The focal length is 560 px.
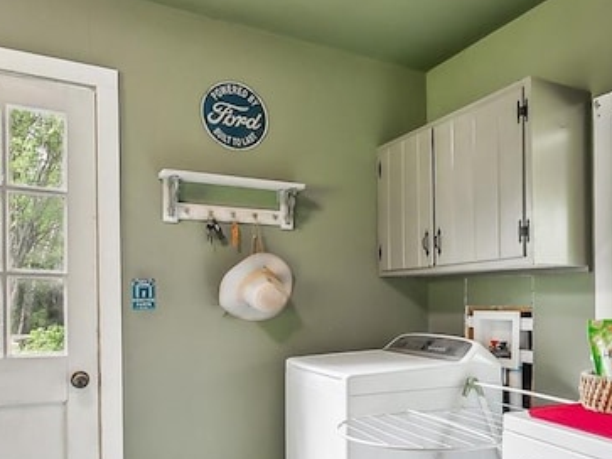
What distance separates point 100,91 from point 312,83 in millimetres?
958

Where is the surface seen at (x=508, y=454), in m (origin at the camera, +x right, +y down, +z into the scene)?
(0.52, 0.58, 1.36)

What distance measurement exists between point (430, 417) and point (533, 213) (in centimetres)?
82

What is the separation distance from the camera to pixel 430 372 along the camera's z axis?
2002mm

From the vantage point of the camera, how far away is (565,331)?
207 cm

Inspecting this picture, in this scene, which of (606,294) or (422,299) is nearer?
(606,294)

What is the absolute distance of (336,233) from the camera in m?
2.74

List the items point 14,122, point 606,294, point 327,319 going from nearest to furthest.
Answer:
1. point 606,294
2. point 14,122
3. point 327,319

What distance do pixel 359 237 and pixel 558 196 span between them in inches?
42.4

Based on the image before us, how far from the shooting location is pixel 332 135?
2.78 m

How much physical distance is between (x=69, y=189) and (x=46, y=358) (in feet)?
2.14

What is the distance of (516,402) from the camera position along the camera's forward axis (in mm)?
2266

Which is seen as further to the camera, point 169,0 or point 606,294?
point 169,0

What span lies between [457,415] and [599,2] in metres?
1.62

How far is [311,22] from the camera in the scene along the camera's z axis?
101 inches

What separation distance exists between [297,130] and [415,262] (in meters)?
0.84

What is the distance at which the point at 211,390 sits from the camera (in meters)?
2.42

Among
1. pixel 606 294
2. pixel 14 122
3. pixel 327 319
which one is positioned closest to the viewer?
pixel 606 294

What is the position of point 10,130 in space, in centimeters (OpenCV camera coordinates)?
(-109, -36, 223)

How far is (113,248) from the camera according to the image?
229cm

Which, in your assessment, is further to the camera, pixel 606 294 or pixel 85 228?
pixel 85 228

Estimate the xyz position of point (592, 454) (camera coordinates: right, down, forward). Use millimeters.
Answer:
(627, 492, 1143)

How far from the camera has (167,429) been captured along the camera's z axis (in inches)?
91.7
